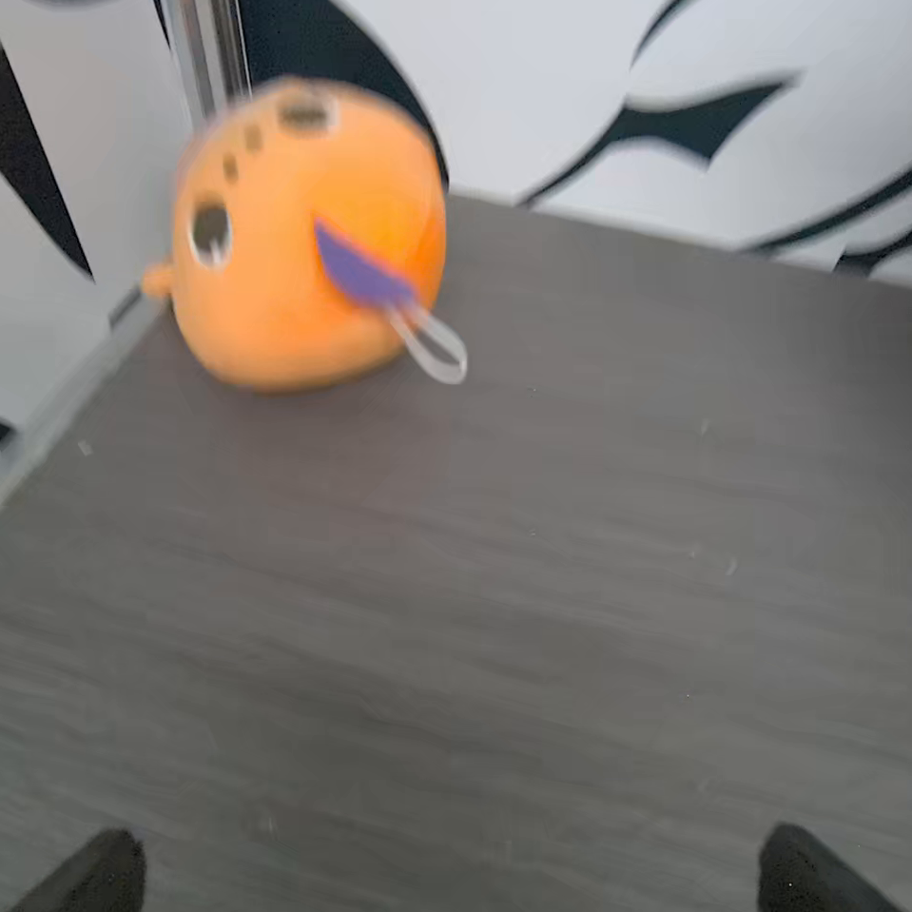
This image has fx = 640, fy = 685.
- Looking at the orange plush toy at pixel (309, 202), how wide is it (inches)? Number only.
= 4.1
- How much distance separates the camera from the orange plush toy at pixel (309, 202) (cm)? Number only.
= 21.8
